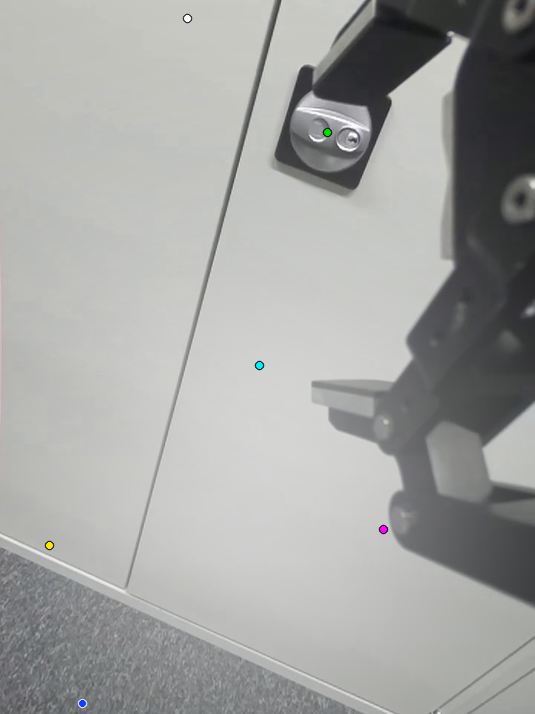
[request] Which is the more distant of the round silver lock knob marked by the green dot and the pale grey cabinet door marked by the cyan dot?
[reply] the pale grey cabinet door
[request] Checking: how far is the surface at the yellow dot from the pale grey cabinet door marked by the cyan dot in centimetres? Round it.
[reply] 68 centimeters
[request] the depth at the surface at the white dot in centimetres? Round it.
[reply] 45 centimeters
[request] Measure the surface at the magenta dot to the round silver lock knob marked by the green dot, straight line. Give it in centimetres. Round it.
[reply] 55 centimeters
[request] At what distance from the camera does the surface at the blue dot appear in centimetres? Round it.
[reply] 91 centimeters
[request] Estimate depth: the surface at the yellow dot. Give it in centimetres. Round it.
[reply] 102 centimeters
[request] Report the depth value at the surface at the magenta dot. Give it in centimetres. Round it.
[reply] 74 centimeters
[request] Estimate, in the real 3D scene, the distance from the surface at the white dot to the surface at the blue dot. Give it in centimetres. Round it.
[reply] 106 centimeters
